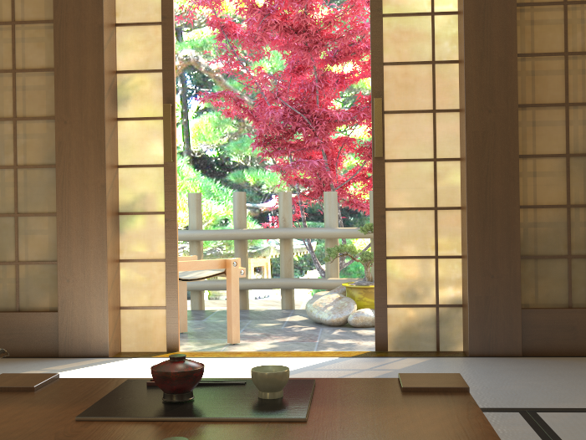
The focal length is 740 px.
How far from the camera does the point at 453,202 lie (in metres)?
3.80

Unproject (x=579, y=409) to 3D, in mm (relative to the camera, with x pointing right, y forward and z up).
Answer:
(1000, 2581, -661)

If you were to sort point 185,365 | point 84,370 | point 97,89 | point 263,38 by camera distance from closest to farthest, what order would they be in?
point 185,365, point 84,370, point 97,89, point 263,38

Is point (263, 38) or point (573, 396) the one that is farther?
point (263, 38)

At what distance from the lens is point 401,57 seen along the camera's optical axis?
382 cm

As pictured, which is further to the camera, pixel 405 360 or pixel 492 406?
pixel 405 360

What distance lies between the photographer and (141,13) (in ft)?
12.9

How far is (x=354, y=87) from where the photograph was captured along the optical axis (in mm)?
10026

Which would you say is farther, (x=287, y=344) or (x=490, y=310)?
(x=287, y=344)

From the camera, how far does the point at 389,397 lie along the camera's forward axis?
1.40m

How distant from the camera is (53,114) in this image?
3.85 metres

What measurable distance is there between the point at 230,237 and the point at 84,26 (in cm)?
292

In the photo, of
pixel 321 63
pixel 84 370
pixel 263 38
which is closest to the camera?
pixel 84 370

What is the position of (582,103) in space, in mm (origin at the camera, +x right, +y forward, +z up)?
(1420, 3629, 572)

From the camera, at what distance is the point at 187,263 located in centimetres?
453

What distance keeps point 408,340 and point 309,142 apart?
318 cm

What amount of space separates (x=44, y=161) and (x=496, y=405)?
2.54 m

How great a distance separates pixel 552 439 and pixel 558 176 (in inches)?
68.4

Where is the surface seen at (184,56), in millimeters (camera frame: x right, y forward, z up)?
(-1445, 9864, 2173)

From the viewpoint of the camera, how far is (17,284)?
12.7 feet

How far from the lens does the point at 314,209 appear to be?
1004cm

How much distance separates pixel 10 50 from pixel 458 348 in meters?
2.78

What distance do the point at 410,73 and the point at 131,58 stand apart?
57.7 inches
